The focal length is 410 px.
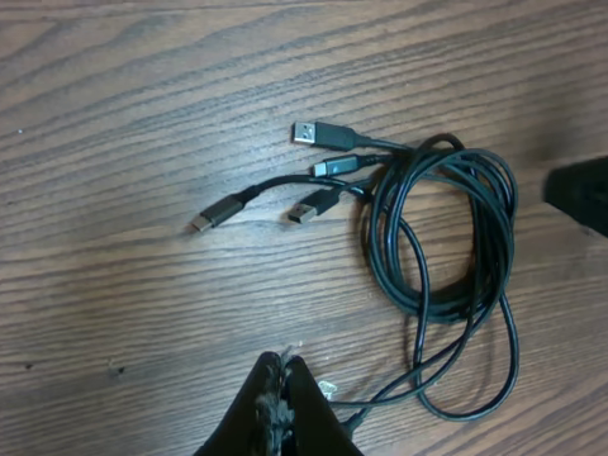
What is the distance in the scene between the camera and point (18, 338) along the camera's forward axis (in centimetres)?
20.8

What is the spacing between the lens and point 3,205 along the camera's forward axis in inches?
8.14

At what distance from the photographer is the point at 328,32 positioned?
257 mm

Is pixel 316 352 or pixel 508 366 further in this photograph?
pixel 508 366

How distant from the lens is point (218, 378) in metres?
0.24

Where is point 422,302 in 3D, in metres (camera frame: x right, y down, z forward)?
(0.073, 0.046, 0.260)

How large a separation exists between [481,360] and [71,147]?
0.952 ft

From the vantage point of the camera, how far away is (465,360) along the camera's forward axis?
0.926 ft

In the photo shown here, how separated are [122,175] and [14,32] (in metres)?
0.09

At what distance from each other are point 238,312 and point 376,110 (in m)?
0.15

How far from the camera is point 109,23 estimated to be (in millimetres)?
222

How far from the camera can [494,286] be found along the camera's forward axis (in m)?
0.27

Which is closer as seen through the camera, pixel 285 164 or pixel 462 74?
pixel 285 164

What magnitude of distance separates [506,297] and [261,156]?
18.2cm

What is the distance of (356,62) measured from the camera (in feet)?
0.86

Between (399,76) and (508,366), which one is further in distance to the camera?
(508,366)

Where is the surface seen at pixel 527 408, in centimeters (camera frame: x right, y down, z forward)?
(15.8, 12.8, 29.6)

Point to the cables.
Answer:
(379,234)
